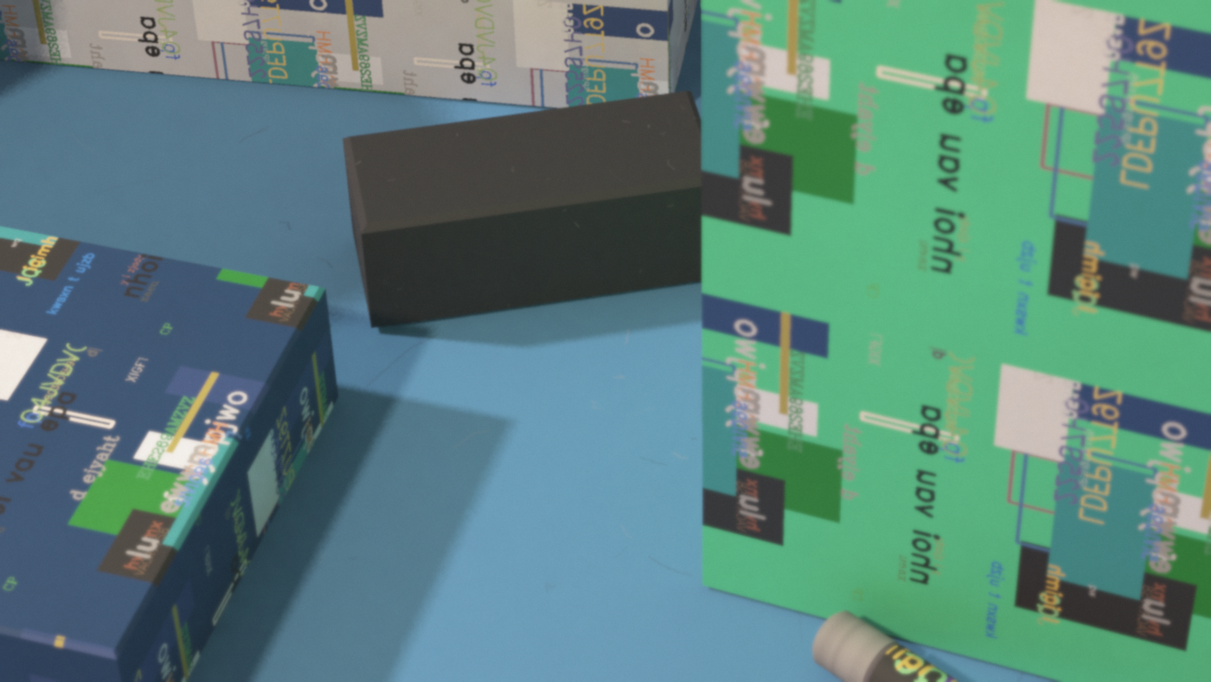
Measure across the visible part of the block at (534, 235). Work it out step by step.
Real span ~ 3.5 cm
Edges: (518, 113), (544, 303)
Span in the image = sqrt((544 - 518)**2 + (303 - 113)**2) = 192 px
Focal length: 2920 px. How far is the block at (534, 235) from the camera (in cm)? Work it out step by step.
Depth = focal length * real span / span in the image = 2920 * 3.5 / 192 = 53.2 cm
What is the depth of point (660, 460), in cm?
50.3
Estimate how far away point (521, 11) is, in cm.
56.0
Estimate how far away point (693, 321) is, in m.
0.53
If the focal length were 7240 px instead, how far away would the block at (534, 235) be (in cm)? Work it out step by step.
Depth = focal length * real span / span in the image = 7240 * 3.5 / 192 = 132.0 cm
